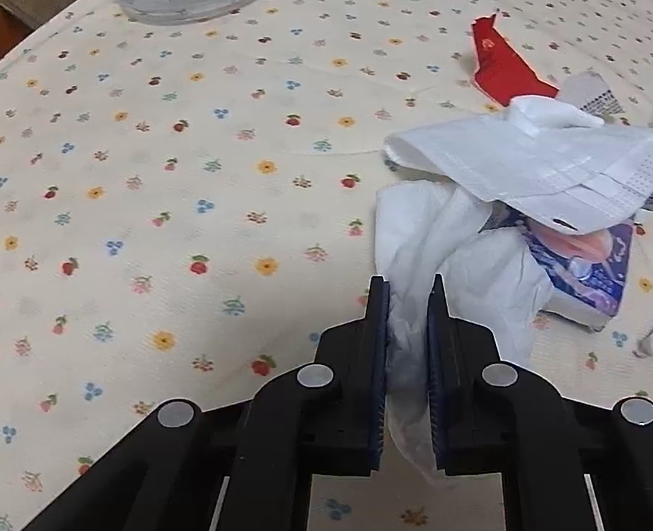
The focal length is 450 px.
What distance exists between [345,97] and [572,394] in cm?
17.4

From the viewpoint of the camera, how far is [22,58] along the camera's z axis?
0.760 feet

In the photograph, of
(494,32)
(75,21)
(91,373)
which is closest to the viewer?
(91,373)

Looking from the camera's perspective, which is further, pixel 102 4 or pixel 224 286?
pixel 102 4

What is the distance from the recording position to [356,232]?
0.176 metres

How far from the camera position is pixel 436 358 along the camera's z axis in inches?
3.52

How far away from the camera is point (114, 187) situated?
0.602ft

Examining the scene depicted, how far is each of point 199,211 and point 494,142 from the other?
0.401ft

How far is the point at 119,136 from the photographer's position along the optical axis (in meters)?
0.200

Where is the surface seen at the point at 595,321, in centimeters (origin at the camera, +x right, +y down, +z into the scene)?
(9.6, 2.4, 14.4)

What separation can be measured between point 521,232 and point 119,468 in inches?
5.31

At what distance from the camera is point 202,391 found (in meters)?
0.142

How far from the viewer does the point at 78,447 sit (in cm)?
12.7

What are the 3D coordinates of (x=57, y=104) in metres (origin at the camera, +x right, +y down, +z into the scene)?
(-0.157, -0.080, 0.212)

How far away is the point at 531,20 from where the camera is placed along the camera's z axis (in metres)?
0.277

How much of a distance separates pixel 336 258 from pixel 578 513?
0.131 m

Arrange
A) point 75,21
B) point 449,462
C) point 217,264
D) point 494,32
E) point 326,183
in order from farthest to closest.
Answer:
1. point 75,21
2. point 494,32
3. point 326,183
4. point 217,264
5. point 449,462

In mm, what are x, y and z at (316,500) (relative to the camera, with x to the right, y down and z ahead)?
(-6, 72, 125)

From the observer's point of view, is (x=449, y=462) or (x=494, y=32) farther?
(x=494, y=32)

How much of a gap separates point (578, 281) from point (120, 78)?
0.250m

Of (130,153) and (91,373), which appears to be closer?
(91,373)

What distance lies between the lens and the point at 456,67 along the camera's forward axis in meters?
0.238

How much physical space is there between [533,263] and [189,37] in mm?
237
